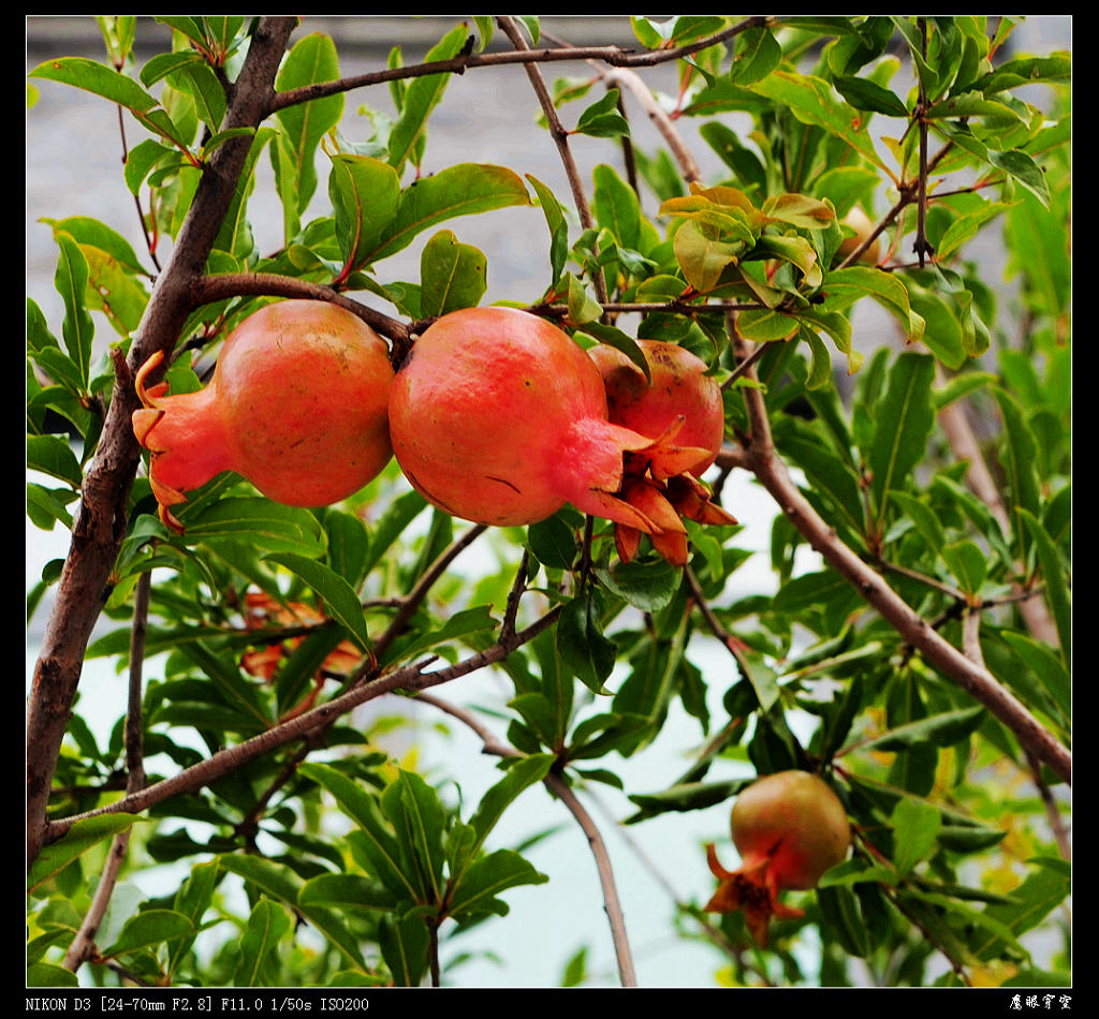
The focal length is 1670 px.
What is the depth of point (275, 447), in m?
0.49
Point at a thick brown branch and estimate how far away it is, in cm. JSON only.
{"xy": [119, 439], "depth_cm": 53.9}
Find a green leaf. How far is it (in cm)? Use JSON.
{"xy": [305, 124], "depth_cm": 66.0}
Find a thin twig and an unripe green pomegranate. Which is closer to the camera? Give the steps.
Thin twig: at (132, 784), depth ≈ 65.1 cm
Unripe green pomegranate: at (778, 845), depth ≈ 72.9 cm
Depths: 65.1 < 72.9
Closer: thin twig
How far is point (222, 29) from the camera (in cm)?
56.6
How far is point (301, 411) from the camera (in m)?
0.49
